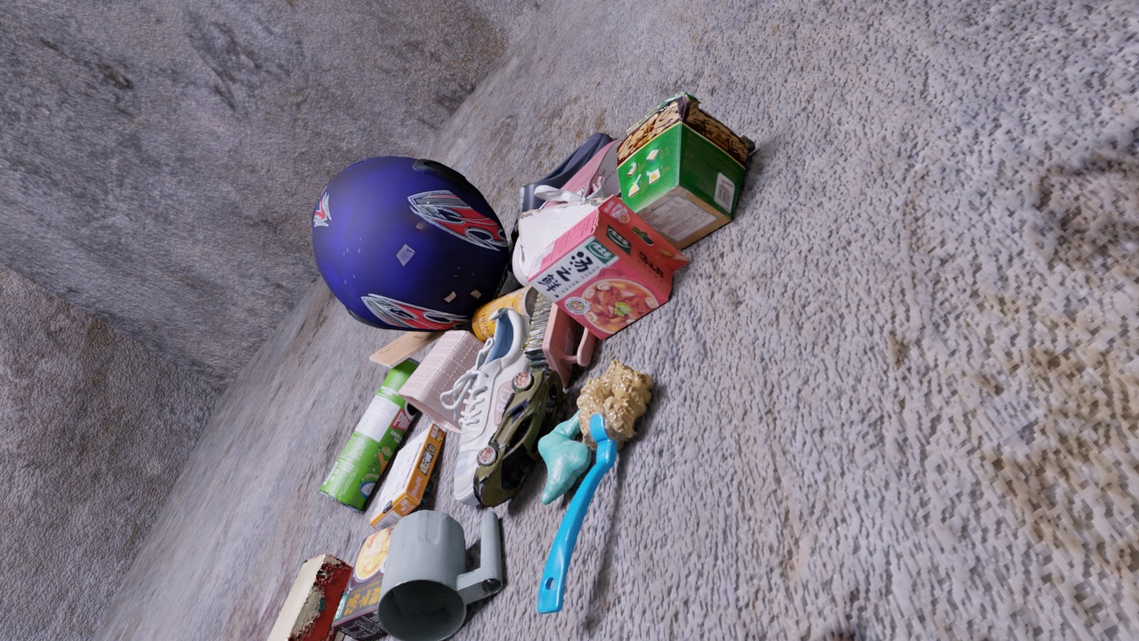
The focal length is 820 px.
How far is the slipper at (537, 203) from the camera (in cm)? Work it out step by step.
Edges: (610, 136), (513, 255)
Physical span across the view ≈ 23.5 cm
Span in pixels = √((610 − 513)² + (255 − 136)²) = 154 px
Distance from the camera = focal length × physical span ÷ span in pixels = 820 × 23.5 ÷ 154 = 125.1 cm
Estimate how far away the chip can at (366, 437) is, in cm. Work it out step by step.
Edges: (417, 362), (337, 500)
Physical span across the view ≈ 24.0 cm
Span in pixels = √((417 − 337)² + (500 − 362)²) = 160 px
Distance from the camera = focal length × physical span ÷ span in pixels = 820 × 24.0 ÷ 160 = 123.0 cm
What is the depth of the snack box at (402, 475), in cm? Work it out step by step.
Edges: (435, 423), (378, 529)
Physical span across the view ≈ 15.5 cm
Span in pixels = √((435 − 378)² + (529 − 423)²) = 120 px
Distance from the camera = focal length × physical span ÷ span in pixels = 820 × 15.5 ÷ 120 = 105.9 cm
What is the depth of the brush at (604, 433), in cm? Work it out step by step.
Edges: (637, 372), (536, 611)
Physical span across the view ≈ 22.3 cm
Span in pixels = √((637 − 536)² + (611 − 372)²) = 259 px
Distance from the camera = focal length × physical span ÷ span in pixels = 820 × 22.3 ÷ 259 = 70.6 cm
